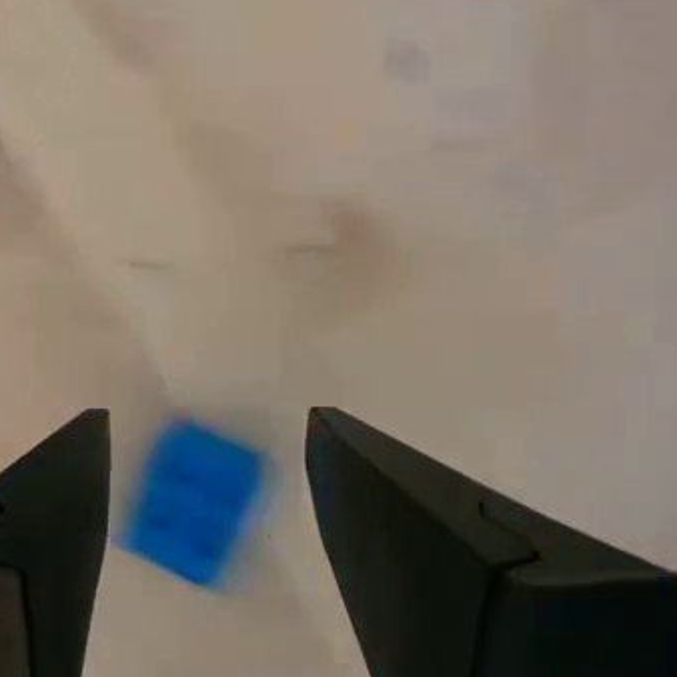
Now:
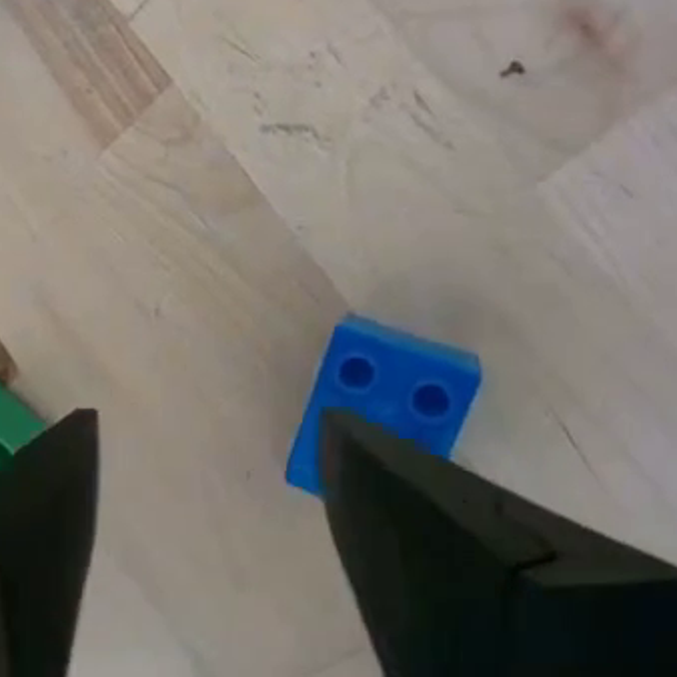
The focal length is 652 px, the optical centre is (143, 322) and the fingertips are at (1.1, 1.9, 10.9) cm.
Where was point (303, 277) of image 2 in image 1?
[145, 379]
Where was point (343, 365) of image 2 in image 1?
[172, 453]
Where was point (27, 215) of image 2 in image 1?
out of view
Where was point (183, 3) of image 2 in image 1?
[64, 157]
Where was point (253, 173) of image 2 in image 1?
[114, 294]
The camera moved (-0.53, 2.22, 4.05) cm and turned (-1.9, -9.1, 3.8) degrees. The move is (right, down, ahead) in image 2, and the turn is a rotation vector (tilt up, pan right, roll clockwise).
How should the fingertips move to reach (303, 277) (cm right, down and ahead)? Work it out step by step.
Match in image 1: (145, 379)
Lens distortion: small
Without the rotation = (145, 379) rotated by (1.9, 9.1, -3.8) degrees = (252, 354)
Disparity in y = 354 - 277 = 77 px
Pixels from centre = 354 - 322 = 32 px
Depth = (focal length · move down - pixels from centre · move ahead) / disparity = (652 · 2.22 - 32 · 4.05) / 77 = (1447.44 - 129.6) / 77 = 1317.84 / 77 = 17.1 cm
Right of the camera = (x - centre x) · depth / focal length = (303 - 143) · 17.1 / 652 = 4.2 cm
Down from the camera = (y - centre y) · depth / focal length = (277 - 322) · 17.1 / 652 = -1.2 cm
Offset = (right, down, depth) - fingertips = (4.2, -1.2, 17.1) - (1.1, 1.9, 10.9) = (3.1, -3.1, 6.2) cm
Between the fingers? no
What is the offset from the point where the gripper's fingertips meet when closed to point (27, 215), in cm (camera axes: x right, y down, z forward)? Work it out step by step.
Match in image 1: out of view, so can't triangulate
Estimated depth ≈ 19.6 cm
Right of the camera = (x - centre x) · depth / focal length = (27 - 143) · 19.6 / 652 = -3.5 cm
Down from the camera = (y - centre y) · depth / focal length = (215 - 322) · 19.6 / 652 = -3.2 cm
Offset = (right, down, depth) - fingertips = (-3.5, -3.2, 19.6) - (1.1, 1.9, 10.9) = (-4.6, -5.1, 8.7) cm
Between the fingers? no
